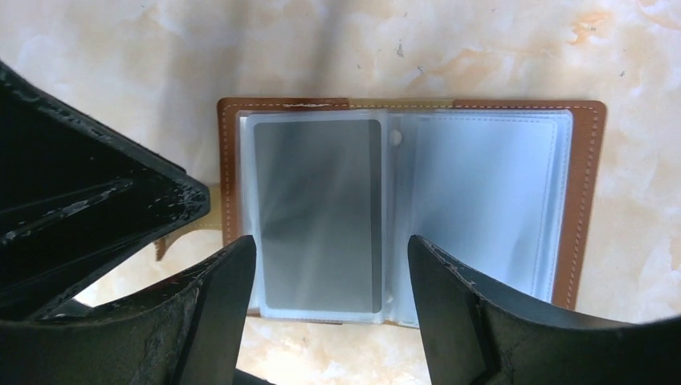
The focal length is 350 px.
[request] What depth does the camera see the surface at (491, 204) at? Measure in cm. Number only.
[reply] 14.3
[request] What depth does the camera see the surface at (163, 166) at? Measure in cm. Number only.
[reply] 11.4
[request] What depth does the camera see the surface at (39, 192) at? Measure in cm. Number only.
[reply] 8.6
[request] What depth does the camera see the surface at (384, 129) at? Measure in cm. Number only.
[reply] 14.6
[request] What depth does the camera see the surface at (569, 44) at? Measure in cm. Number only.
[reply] 13.6
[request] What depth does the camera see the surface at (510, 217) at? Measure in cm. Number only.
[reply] 14.3
